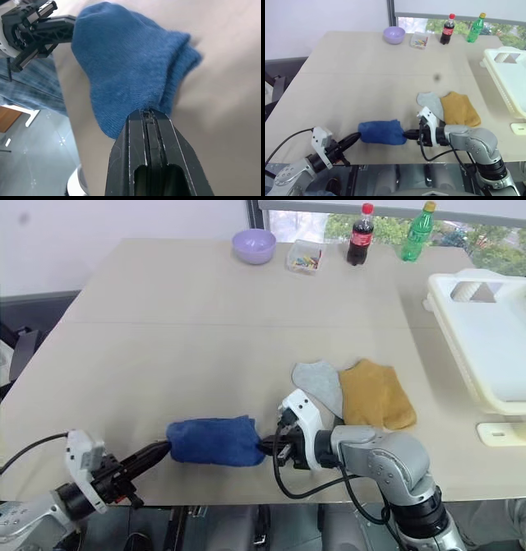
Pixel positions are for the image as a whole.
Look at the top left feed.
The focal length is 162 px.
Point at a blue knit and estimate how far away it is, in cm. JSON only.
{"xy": [130, 73], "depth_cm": 12.2}
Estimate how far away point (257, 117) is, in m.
0.088
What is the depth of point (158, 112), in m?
0.086
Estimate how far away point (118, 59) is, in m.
0.140
